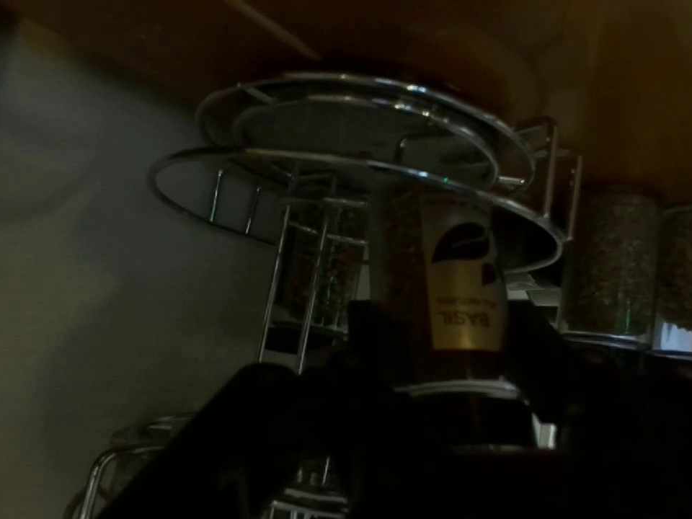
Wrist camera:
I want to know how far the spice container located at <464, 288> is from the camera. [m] 0.148 m
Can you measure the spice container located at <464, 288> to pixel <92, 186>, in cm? 18.8 cm
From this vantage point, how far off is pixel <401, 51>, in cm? 17.0 cm
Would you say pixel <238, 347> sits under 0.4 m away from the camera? yes
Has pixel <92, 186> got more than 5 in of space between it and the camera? yes
